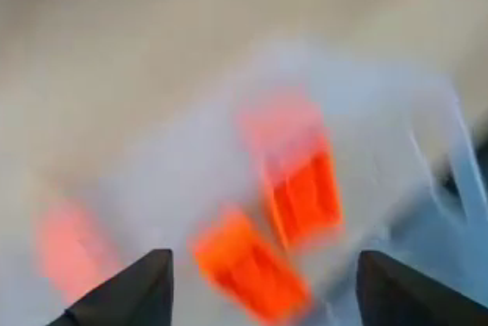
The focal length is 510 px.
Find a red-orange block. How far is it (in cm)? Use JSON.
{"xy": [283, 127], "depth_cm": 24.4}
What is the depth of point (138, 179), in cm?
23.2
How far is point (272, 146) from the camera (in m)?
0.247
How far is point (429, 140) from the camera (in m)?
0.279
